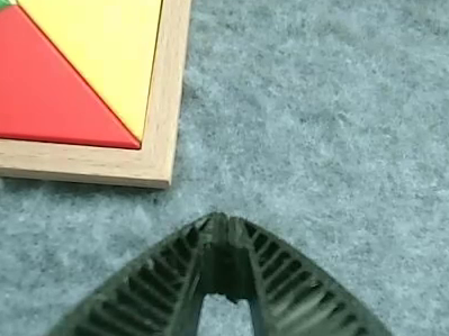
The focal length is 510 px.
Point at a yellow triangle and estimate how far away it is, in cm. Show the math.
Position in the image: (96, 8)
Edges: (23, 9), (156, 28)
Span in the image = √((156 − 23)² + (28 − 9)²) = 134 px
Actual span ≈ 4.4 cm
Distance = focal length × actual span ÷ span in the image = 510 × 4.4 ÷ 134 = 16.7 cm
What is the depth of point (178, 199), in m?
0.16
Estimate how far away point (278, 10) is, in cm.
20.0
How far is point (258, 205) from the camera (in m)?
0.17
